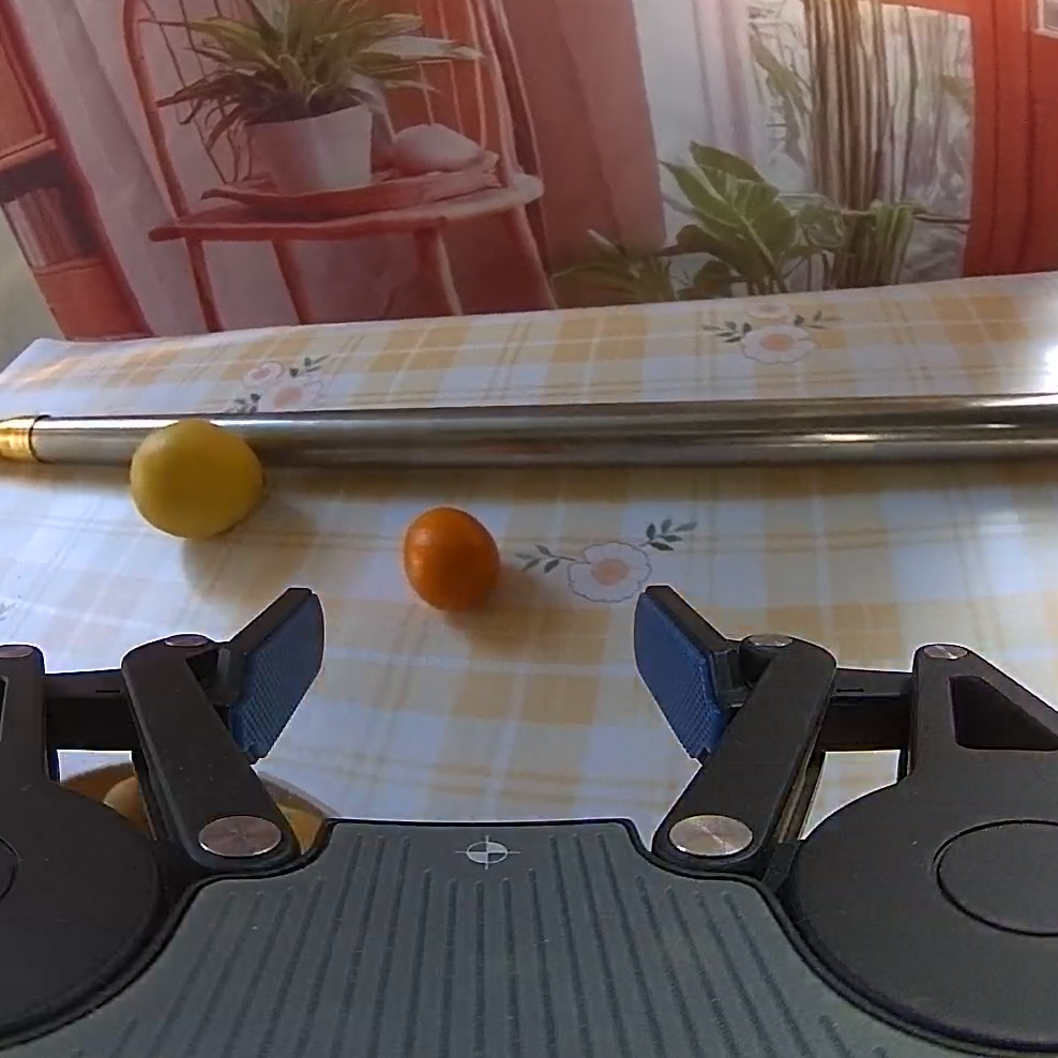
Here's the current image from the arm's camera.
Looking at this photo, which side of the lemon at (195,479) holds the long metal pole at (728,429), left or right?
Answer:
right
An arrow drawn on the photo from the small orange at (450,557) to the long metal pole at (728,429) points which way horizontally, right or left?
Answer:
right
